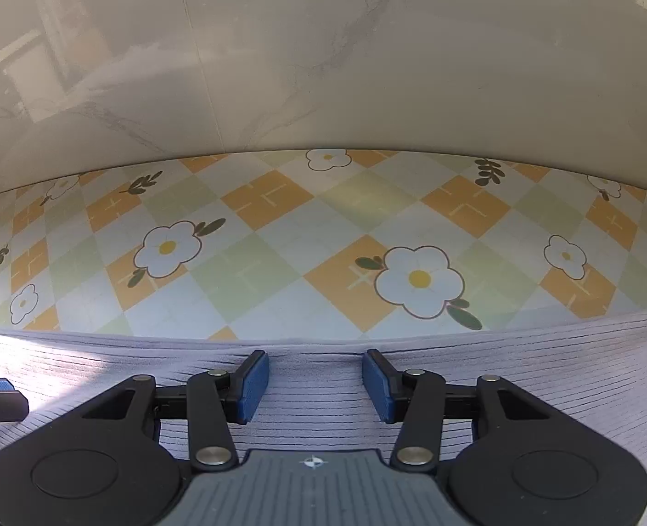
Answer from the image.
The distance between the lens and the spot at x=55, y=234 is 265 mm.
The camera sees the spot at x=520, y=51 at a depth of 193 mm.
The spot at x=29, y=257 lies at roughly 249 mm from the camera.
The spot at x=520, y=51 and the spot at x=137, y=159 sit about 370 mm from each other.
The distance of the spot at x=418, y=169 from the spot at x=29, y=257 is about 379 mm.
The spot at x=151, y=358 sits 148 mm from the camera.
The spot at x=278, y=402 appears at a camera distance of 131 mm.
A string stretched from the spot at x=55, y=234 to the spot at x=278, y=402 would measure 294 mm.
